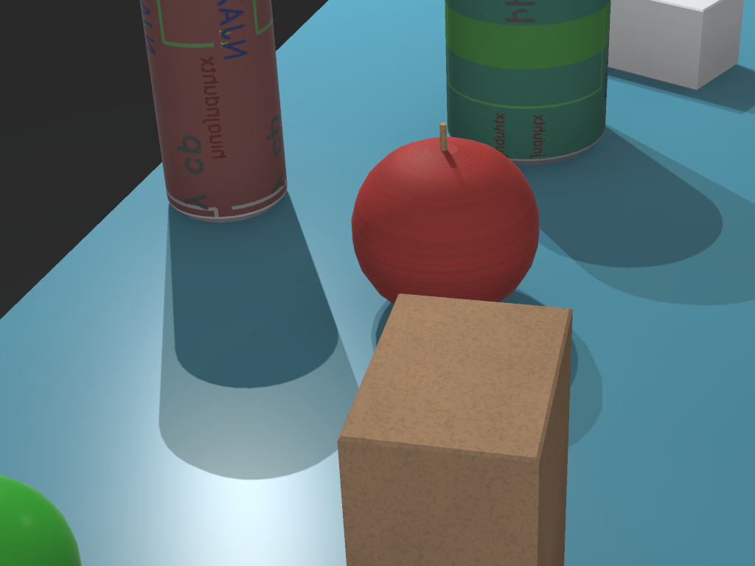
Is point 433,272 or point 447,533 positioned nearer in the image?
point 447,533

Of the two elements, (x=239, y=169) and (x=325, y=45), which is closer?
(x=239, y=169)

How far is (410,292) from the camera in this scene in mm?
504

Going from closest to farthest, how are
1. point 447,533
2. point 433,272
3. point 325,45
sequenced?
point 447,533, point 433,272, point 325,45

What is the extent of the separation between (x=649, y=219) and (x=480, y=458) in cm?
29.7

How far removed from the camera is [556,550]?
14.87 inches

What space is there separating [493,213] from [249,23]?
0.453ft

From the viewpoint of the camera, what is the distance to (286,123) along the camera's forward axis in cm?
68.6

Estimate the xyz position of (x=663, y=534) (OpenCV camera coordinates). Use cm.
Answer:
(8.6, 7.6, 42.3)

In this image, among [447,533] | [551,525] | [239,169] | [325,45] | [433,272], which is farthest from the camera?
[325,45]

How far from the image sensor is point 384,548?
1.100 ft

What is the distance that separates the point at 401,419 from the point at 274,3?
99.37 inches

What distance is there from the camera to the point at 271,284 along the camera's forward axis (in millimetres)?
557

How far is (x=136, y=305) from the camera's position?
0.549 m

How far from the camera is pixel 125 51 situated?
258.7 cm

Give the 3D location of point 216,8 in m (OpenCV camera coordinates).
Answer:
(-0.063, -0.108, 0.550)

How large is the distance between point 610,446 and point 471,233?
0.291 feet

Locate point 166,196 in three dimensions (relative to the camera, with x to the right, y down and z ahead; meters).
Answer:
(-0.094, -0.039, 0.626)

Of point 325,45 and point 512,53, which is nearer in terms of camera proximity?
point 512,53

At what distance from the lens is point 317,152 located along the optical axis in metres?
0.658

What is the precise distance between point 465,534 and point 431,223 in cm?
18.2

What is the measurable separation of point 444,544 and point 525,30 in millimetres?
321

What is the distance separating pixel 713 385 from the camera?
1.597 ft
